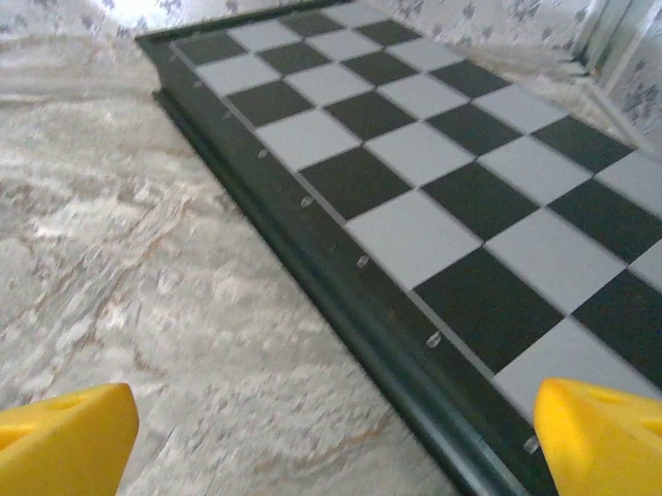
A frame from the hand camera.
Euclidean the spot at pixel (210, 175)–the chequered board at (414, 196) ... 5 in
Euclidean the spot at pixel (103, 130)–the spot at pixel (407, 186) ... 8 in
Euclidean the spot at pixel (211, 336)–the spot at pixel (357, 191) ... 4 in
